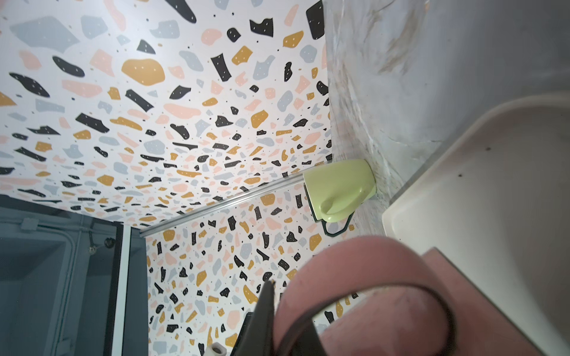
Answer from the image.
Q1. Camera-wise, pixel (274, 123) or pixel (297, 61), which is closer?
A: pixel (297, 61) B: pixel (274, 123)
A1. A

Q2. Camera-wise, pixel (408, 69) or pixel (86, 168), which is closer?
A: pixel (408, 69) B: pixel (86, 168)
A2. A

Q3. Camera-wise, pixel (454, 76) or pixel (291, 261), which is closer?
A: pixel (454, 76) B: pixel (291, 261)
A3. A

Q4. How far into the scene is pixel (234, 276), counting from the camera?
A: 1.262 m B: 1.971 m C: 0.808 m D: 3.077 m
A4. C

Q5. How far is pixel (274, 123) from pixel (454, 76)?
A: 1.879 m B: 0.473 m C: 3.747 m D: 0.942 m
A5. B

